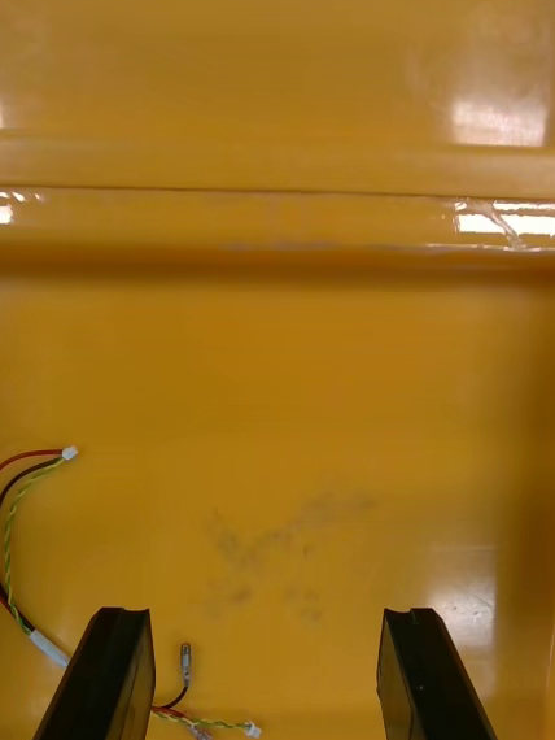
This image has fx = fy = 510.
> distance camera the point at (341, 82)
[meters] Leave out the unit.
0.209
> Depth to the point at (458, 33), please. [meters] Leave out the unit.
0.210
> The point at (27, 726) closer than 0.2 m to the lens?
No.
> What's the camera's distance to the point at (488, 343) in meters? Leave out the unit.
0.233
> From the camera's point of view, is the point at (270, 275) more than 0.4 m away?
No.
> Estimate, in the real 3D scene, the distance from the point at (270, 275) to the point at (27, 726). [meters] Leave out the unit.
0.248
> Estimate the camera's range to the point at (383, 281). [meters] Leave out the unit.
0.224
